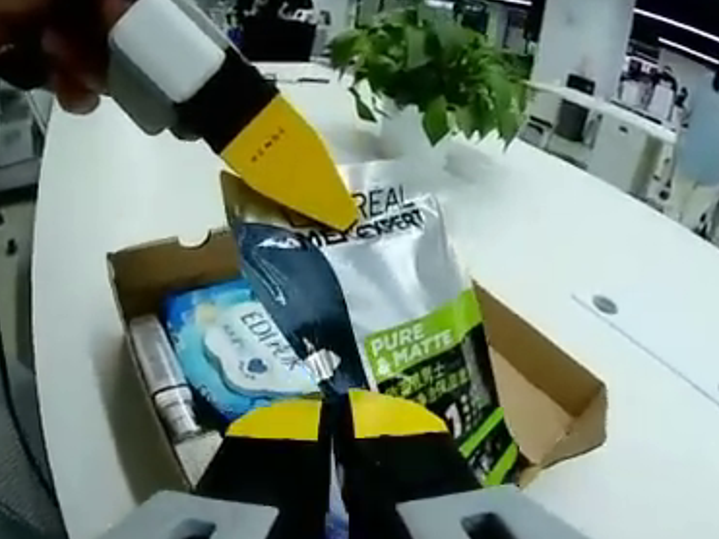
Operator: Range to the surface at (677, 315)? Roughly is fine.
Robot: 47 centimetres
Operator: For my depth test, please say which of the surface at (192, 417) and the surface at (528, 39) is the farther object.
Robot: the surface at (528, 39)
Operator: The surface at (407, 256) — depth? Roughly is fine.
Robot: 14 centimetres
